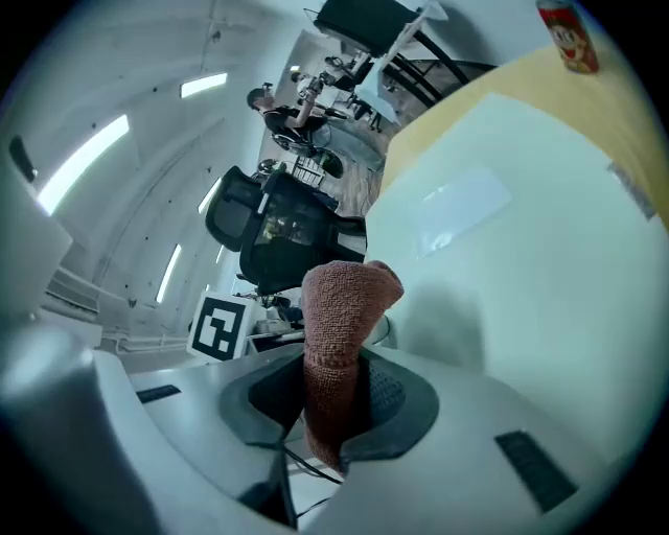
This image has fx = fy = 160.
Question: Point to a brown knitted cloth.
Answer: (340, 315)

